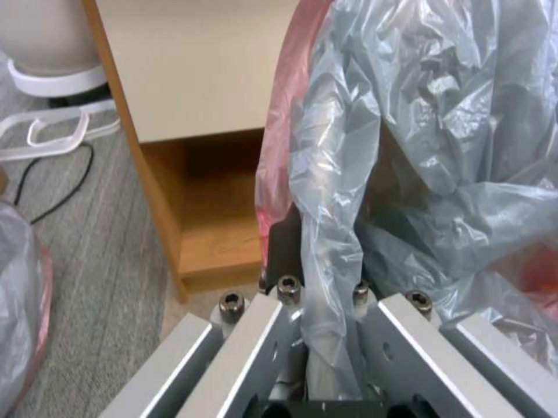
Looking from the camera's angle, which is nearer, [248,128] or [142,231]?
[248,128]

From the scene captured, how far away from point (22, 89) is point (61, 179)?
31.2 cm

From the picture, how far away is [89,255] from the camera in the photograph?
0.590 meters

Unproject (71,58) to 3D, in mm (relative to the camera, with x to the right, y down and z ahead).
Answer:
(-601, -328, 811)

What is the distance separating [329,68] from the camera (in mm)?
115

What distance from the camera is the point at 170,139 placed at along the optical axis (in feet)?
1.142

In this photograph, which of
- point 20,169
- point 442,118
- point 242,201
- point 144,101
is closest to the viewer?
point 442,118

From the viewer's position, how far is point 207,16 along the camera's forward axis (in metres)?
0.277

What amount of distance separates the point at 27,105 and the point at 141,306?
77.6 centimetres

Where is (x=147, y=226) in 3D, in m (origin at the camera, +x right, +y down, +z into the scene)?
(-0.300, 0.028, 0.639)

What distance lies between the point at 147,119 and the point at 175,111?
0.034m

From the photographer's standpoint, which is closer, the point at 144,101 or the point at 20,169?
the point at 144,101

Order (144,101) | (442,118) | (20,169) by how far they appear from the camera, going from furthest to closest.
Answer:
(20,169) → (144,101) → (442,118)

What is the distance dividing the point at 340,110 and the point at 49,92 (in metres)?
1.028

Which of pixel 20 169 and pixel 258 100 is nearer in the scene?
pixel 258 100

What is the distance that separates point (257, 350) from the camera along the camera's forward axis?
0.074 m

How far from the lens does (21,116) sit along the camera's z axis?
0.835m

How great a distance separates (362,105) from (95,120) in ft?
3.174

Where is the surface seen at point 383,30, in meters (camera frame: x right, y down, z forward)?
(0.043, -0.056, 0.117)

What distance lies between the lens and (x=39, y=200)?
26.59 inches

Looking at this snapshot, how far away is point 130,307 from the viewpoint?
1.725 ft

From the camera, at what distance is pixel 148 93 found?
0.312 metres
